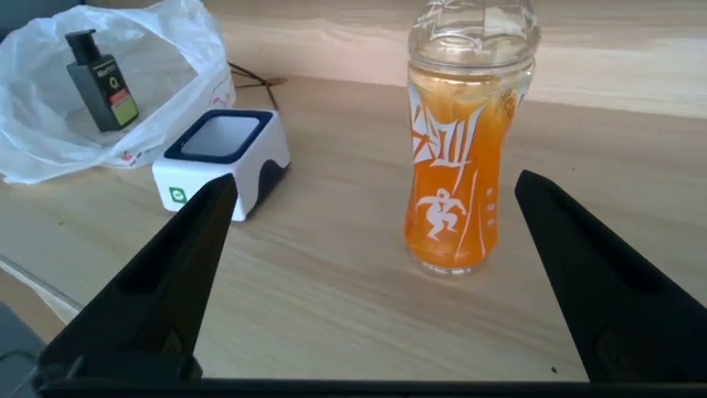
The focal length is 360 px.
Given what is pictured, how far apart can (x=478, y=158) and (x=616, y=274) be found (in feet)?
0.454

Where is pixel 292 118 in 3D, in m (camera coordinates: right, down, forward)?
(-0.091, -0.120, 0.551)

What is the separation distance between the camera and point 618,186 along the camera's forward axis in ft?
1.151

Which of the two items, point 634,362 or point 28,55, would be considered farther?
point 28,55

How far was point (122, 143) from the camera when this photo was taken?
0.450 m

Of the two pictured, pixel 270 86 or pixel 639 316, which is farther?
pixel 270 86

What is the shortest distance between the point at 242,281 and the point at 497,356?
204 millimetres

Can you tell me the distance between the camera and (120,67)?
60.2 centimetres

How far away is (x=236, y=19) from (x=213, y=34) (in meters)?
0.230

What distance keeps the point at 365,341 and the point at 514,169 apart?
0.814 feet

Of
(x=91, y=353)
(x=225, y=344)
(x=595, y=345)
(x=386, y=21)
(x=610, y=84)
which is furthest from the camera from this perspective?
(x=386, y=21)

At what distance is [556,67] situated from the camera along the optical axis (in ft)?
1.539

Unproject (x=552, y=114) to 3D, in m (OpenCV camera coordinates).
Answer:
(0.260, -0.108, 0.470)

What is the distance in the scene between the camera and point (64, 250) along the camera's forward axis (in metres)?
0.356

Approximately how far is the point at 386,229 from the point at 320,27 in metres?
0.441

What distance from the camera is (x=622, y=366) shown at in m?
0.078

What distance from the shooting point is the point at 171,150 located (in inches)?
14.47

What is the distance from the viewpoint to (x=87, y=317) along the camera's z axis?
0.070 metres

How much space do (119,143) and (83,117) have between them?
204 mm

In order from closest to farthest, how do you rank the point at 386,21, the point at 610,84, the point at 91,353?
the point at 91,353
the point at 610,84
the point at 386,21

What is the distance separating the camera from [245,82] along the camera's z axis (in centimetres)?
68.9

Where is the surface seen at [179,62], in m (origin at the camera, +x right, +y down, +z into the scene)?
(-0.313, -0.246, 0.657)
